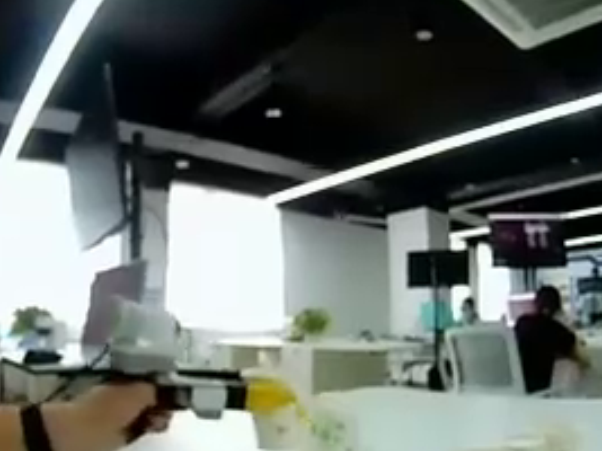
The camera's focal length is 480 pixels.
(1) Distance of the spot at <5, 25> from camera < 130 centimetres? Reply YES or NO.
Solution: NO
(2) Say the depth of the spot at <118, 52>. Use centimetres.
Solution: approx. 327 centimetres
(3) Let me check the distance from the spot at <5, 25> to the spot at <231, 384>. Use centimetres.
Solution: approx. 327 centimetres
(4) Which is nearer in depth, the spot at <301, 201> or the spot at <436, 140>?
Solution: the spot at <436, 140>
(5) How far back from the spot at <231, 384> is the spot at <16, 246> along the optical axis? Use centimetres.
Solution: approx. 393 centimetres
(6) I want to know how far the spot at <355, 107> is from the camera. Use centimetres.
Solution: approx. 438 centimetres
